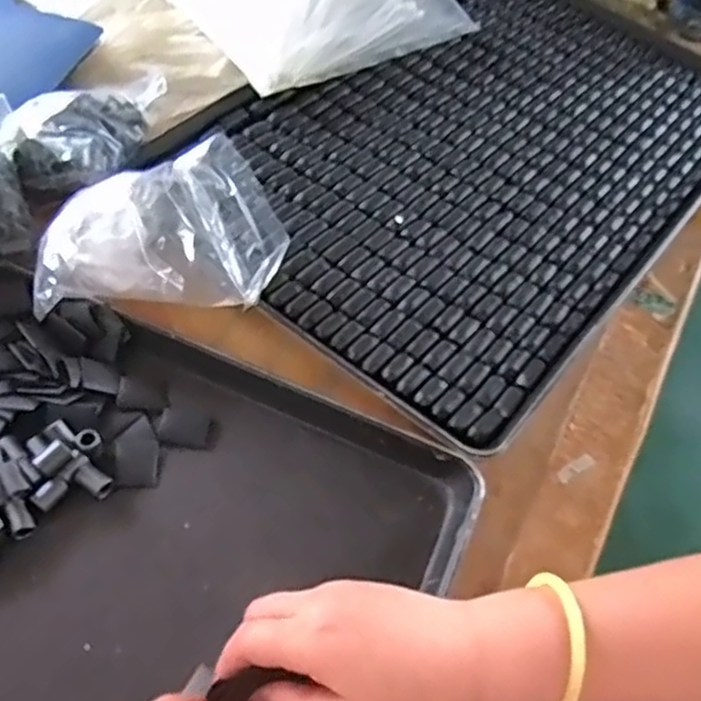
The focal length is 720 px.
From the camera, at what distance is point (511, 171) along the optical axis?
0.660 meters

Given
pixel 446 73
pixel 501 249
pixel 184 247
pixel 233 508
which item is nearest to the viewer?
pixel 233 508

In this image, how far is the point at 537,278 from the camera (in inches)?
23.15

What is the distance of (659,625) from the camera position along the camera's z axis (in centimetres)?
38.3

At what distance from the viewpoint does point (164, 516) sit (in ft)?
1.472

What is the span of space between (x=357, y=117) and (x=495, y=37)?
0.219m

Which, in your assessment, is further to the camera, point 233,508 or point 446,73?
point 446,73

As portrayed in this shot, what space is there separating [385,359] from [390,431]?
0.065 m

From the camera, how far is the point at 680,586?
0.390m

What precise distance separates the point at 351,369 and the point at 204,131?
28.9 centimetres

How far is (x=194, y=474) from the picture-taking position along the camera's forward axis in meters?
0.468

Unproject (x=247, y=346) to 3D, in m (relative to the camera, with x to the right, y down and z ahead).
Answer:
(-0.077, -0.003, 0.541)

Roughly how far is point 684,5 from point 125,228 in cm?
80.6

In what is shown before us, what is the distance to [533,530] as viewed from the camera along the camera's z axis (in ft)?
1.602

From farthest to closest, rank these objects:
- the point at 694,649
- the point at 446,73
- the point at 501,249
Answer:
the point at 446,73
the point at 501,249
the point at 694,649

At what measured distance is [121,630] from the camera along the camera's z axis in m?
0.410

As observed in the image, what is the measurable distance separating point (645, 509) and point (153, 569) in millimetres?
1159

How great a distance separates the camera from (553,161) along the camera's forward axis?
2.209 feet

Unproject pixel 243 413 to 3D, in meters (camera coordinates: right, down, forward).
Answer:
(-0.074, 0.043, 0.500)

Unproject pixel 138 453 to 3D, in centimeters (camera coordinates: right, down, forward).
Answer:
(-13.8, 6.7, 47.1)

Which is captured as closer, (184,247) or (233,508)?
(233,508)

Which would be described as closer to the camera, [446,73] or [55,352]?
[55,352]

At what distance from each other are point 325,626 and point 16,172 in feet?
1.387
